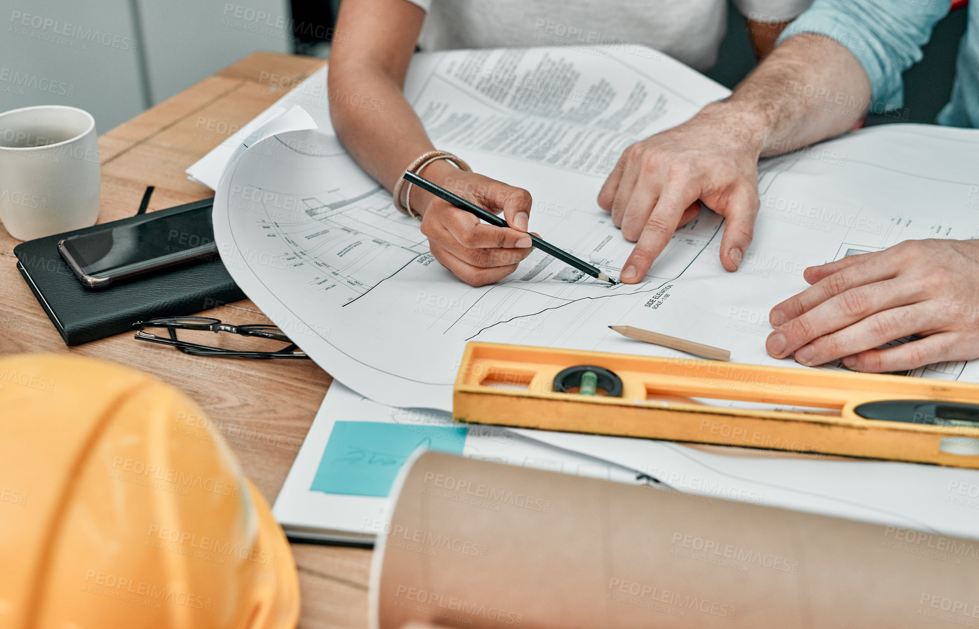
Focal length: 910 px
Which of the black pencil at column 501, row 223 and the blue sticky note is at the front, depth-wise?
Answer: blue sticky note
The black leather notebook — real length (inches)?
Answer: 6.5
Estimate how far from the lens the eyeglasses is. I need it in inches.
Answer: 27.4
What length does the eyeglasses have (inches)?
Answer: 5.3
How much length does the smartphone have (inches)?
Answer: 4.9
